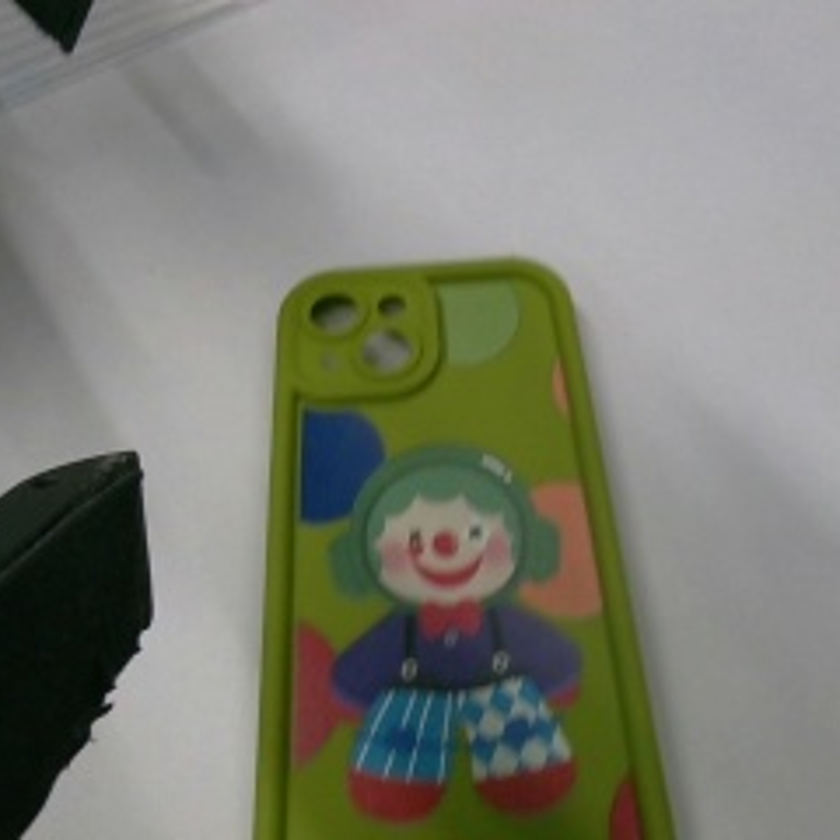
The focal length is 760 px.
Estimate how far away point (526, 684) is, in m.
0.148
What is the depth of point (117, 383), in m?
0.199
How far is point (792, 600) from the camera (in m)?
0.165
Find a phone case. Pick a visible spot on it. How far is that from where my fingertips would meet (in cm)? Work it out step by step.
Where the fingertips would meet: pixel (500, 478), depth ≈ 11.2 cm
Phone case: pixel (460, 715), depth ≈ 14.5 cm
Ahead = object depth - fingertip depth = 14.5 - 11.2 = 3.3 cm
Right of the fingertips ≈ -0.5 cm
Down from the fingertips ≈ 4.8 cm
Straight-line distance = √(ahead² + right² + down²) = √(3.3² + (-0.5)² + 4.8²) = 5.8 cm
